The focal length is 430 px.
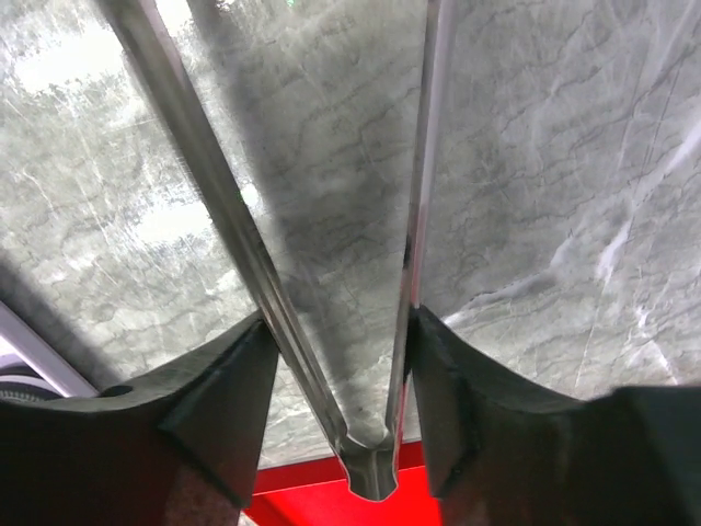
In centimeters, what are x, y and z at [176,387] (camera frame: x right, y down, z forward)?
(-3.3, 2.3, 7.7)

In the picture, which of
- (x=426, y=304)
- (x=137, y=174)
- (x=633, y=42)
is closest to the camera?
(x=633, y=42)

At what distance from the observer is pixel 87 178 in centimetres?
12.1

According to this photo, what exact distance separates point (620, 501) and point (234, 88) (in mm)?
108

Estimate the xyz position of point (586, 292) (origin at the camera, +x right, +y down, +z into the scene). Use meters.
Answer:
(0.076, 0.010, 0.144)

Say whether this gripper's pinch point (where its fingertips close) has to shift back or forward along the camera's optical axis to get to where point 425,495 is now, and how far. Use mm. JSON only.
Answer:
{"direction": "forward", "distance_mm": 76}

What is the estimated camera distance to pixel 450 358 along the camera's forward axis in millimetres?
94

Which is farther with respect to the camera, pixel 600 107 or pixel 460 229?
pixel 460 229

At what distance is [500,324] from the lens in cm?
15.3

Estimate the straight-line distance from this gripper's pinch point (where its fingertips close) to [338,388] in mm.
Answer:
43

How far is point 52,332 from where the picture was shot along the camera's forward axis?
0.158m

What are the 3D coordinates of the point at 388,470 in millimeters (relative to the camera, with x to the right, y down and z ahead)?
(13, 95, 193)

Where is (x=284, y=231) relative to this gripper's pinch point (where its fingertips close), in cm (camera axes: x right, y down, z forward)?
(-1.7, -2.7, -1.8)

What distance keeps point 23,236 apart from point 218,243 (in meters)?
0.061

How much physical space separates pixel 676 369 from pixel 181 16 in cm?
20.3

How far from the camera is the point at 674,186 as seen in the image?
0.120 m

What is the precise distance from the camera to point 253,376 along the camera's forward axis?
0.110 metres

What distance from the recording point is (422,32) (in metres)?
0.098

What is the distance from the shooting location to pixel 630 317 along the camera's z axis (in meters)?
0.150

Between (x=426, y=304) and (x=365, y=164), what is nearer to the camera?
(x=365, y=164)

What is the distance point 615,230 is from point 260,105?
0.109 metres

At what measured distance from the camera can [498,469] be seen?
0.057 m

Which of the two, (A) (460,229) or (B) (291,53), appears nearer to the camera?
(B) (291,53)

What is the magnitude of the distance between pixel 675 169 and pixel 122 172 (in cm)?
15.4

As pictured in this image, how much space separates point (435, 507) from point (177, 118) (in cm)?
11.1

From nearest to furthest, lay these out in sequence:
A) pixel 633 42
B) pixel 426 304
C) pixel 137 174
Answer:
pixel 633 42 < pixel 137 174 < pixel 426 304

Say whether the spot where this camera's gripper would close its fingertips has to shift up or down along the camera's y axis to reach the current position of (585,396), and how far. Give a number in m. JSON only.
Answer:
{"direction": "down", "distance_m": 0.037}
